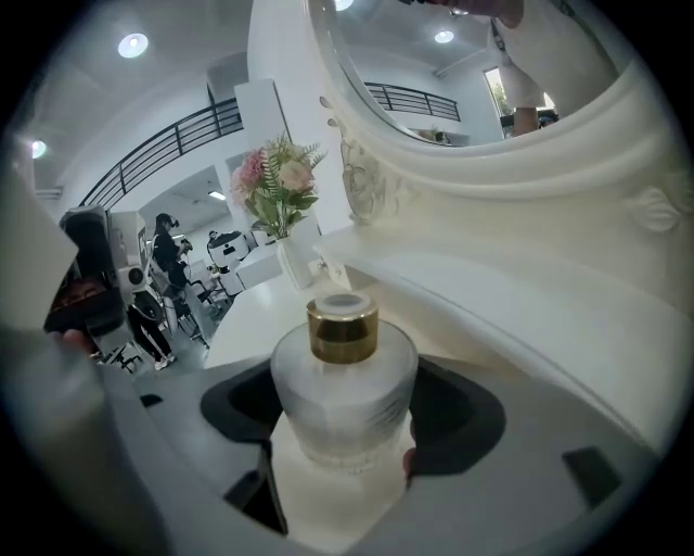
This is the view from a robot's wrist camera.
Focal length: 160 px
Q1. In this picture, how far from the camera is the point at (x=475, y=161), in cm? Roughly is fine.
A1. 10 cm

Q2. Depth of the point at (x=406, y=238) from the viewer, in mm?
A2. 219 mm

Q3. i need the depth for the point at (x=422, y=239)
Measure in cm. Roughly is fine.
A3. 19 cm

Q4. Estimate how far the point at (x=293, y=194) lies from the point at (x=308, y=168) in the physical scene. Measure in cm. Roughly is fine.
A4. 5 cm

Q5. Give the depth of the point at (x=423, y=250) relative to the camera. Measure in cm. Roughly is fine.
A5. 16 cm

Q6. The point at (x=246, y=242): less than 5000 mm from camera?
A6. Yes

